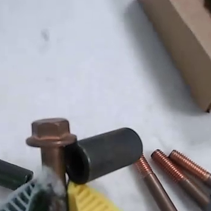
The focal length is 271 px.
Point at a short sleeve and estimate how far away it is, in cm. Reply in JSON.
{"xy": [7, 172], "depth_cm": 19.8}
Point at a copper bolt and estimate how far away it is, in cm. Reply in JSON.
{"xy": [48, 134], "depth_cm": 10.7}
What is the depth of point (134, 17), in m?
0.290
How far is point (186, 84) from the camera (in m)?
0.243
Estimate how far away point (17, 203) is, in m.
0.107
